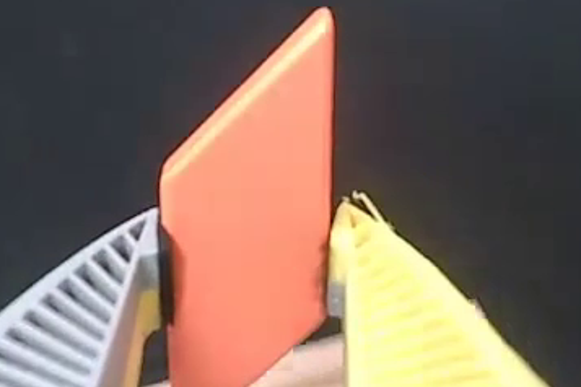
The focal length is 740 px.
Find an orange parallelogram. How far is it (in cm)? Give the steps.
Location: (246, 187)
Edge pixels: (164, 225), (330, 228)
Apparent size = √((330 − 164)² + (228 − 225)²) = 166 px
Actual size ≈ 2.7 cm
Distance = focal length × actual size ÷ apparent size = 740 × 2.7 ÷ 166 = 12.0 cm
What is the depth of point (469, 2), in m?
0.391
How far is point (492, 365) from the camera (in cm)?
8.6
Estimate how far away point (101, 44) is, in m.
0.352
